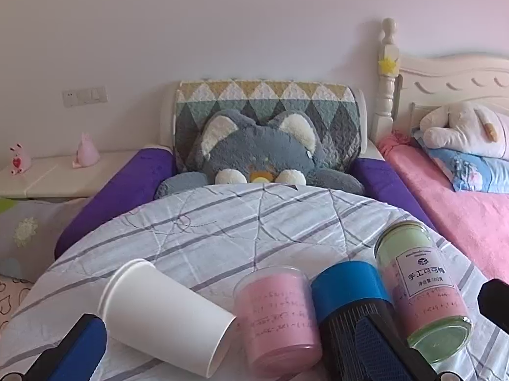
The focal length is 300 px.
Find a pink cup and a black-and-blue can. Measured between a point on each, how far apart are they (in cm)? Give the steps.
Pink cup: at (274, 310), depth ≈ 21.0 cm
Black-and-blue can: at (348, 292), depth ≈ 21.2 cm
Difference across the image ≈ 5.8 cm
Depth difference = 21.2 - 21.0 = 0.2 cm
Straight-line distance = √(difference across the image² + depth difference²) = √(5.8² + 0.2²) = 5.8 cm
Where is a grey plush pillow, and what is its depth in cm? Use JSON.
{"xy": [15, 239], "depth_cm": 89.5}
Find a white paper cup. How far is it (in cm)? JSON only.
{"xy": [146, 310], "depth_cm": 20.7}
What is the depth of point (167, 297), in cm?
21.5
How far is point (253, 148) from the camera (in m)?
0.90
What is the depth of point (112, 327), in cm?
21.0
